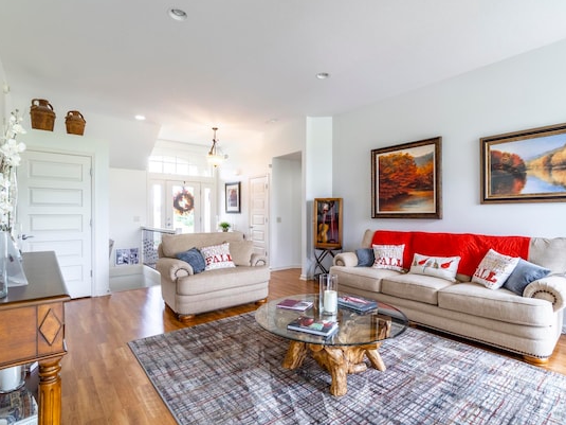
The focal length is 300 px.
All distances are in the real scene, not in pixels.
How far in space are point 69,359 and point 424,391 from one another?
8.87 ft

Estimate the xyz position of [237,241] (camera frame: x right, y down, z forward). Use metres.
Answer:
(-0.63, 0.40, 4.27)

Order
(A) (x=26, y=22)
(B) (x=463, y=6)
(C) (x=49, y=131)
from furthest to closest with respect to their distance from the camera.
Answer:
1. (C) (x=49, y=131)
2. (A) (x=26, y=22)
3. (B) (x=463, y=6)

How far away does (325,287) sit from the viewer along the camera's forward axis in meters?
2.32

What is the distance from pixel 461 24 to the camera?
2.58m

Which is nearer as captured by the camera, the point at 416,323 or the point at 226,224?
the point at 416,323

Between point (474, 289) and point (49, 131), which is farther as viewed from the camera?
point (49, 131)

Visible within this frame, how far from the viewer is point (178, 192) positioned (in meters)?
7.97

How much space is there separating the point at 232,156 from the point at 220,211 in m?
1.57

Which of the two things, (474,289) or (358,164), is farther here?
(358,164)

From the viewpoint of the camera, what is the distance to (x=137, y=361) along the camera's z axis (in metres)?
2.46

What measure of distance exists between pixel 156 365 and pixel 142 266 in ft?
16.9

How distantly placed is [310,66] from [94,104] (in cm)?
345

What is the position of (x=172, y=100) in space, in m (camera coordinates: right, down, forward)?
(-1.58, -1.62, 4.46)

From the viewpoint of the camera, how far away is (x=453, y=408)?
175 cm

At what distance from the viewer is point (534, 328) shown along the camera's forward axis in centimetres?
222

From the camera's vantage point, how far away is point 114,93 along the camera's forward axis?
429 centimetres

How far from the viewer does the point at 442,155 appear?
12.4 feet

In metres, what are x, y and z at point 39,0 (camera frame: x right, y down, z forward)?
(-1.90, -1.66, 2.47)

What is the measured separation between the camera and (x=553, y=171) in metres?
2.91

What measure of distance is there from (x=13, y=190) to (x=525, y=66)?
16.0 feet

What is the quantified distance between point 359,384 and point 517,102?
10.8ft

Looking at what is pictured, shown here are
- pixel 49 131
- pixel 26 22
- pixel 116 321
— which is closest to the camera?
pixel 26 22
